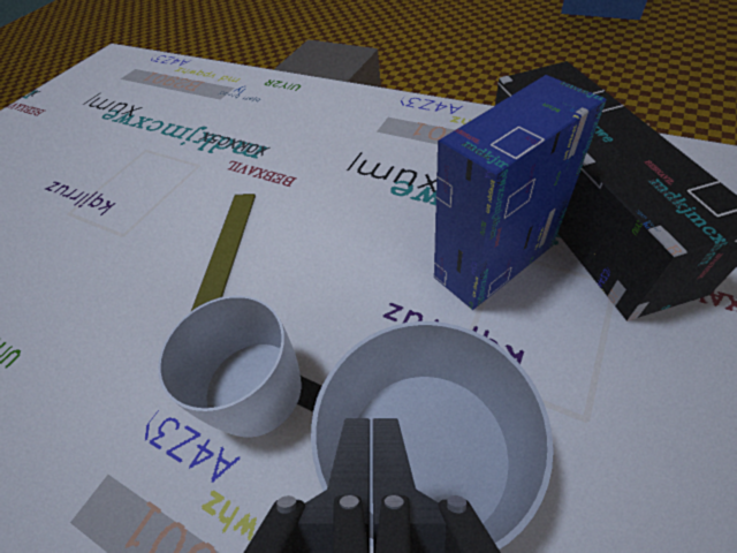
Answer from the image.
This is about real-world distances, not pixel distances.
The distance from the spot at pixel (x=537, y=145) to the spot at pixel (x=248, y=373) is 21 centimeters.
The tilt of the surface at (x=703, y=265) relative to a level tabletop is 90 degrees.
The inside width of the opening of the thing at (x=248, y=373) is 7 centimeters.
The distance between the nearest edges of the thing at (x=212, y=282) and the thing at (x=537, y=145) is 16 centimeters.
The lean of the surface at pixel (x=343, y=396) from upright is 12 degrees.
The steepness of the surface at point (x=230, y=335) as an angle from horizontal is 85 degrees.
